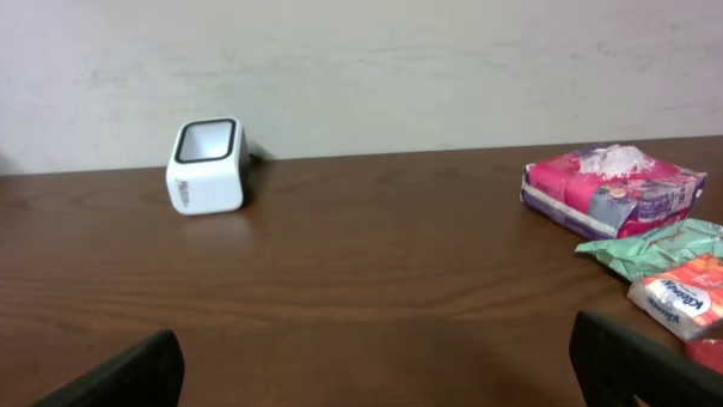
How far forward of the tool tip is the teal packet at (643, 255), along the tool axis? About 20.7 centimetres along the axis.
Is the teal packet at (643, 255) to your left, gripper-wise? nope
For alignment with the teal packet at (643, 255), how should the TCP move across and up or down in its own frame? Go 23.2 centimetres right and 9.4 centimetres down.
